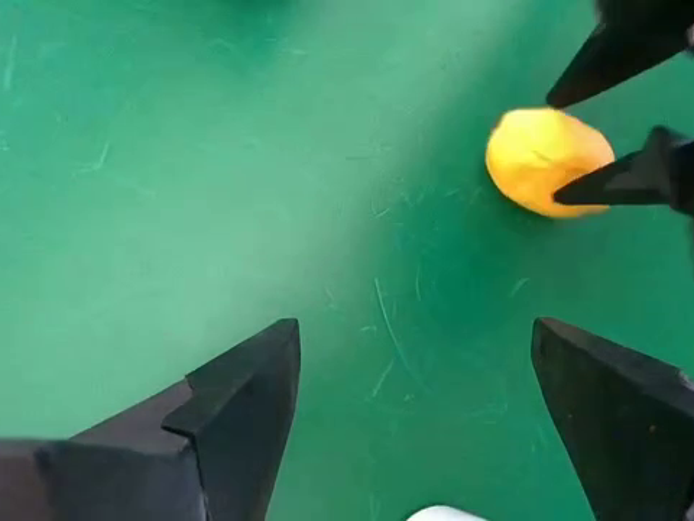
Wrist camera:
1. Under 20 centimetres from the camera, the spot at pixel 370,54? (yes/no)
no
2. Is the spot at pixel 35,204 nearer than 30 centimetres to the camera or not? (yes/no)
yes
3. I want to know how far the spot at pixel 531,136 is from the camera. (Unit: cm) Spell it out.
twenty-three centimetres
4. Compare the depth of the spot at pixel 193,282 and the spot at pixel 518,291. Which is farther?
the spot at pixel 518,291
